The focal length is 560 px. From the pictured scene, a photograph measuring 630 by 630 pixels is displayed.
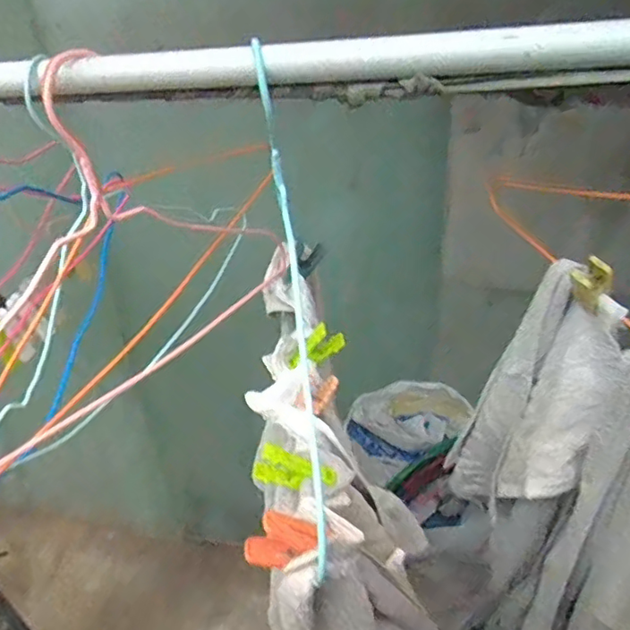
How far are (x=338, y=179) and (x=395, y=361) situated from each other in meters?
0.412

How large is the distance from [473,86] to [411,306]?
798 millimetres

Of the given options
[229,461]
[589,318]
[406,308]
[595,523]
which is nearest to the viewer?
[589,318]

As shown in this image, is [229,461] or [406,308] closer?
[406,308]

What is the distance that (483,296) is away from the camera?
100.7cm

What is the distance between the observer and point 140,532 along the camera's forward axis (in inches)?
63.71

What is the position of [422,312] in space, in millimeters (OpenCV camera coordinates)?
(213, -4, 1101)

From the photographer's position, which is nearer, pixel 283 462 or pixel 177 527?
pixel 283 462

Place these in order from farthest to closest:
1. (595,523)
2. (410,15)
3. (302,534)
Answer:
(410,15)
(595,523)
(302,534)

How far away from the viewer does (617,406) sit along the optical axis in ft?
1.425

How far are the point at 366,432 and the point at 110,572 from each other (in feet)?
3.386

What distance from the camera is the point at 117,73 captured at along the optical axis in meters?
0.366

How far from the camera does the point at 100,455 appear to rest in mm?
1508

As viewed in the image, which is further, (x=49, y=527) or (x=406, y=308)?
(x=49, y=527)

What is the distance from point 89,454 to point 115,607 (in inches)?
16.68

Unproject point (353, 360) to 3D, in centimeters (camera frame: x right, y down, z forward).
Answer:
(8.3, 9.9, 122.5)

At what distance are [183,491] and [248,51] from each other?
1.358 m

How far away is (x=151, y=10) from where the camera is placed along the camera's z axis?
97.9cm

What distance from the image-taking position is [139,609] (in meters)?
1.506

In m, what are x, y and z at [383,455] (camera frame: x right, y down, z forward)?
(0.123, 0.251, 1.001)

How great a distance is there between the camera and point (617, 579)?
1.665 feet

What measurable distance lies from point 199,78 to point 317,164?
66.3cm

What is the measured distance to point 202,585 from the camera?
1.516 metres
